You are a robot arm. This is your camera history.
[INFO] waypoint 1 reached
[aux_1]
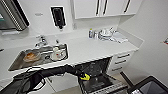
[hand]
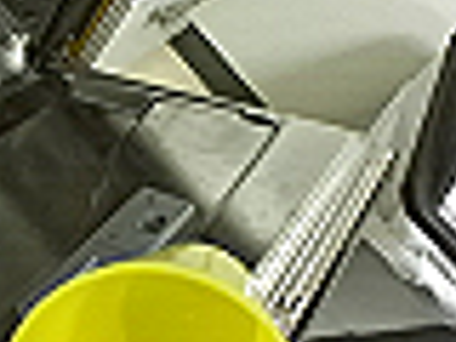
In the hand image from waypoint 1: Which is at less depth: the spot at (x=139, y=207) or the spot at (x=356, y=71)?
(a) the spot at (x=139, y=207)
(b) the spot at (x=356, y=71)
(a)
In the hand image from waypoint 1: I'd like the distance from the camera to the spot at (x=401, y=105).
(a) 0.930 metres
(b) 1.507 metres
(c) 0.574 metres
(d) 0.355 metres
(a)
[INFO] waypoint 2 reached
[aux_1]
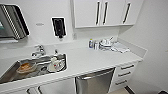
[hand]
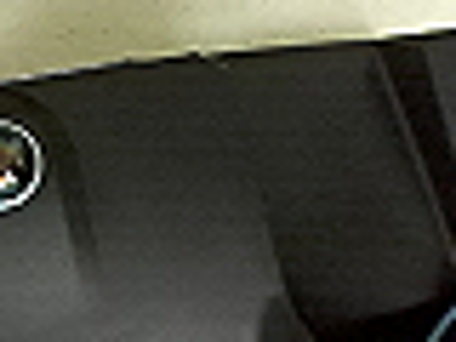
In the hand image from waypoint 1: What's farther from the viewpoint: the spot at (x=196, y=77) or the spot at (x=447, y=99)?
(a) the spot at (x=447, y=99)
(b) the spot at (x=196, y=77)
(b)
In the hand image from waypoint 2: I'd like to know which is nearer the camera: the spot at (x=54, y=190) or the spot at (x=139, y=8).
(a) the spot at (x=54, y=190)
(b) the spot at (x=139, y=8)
(a)
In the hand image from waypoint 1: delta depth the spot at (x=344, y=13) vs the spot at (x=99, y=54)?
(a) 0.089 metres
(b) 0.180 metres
(b)
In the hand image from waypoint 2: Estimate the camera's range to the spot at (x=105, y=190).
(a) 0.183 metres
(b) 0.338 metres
(b)
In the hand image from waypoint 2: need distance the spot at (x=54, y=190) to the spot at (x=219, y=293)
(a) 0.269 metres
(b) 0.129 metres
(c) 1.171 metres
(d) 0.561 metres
(b)
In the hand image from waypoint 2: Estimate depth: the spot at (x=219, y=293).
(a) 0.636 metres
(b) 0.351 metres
(b)
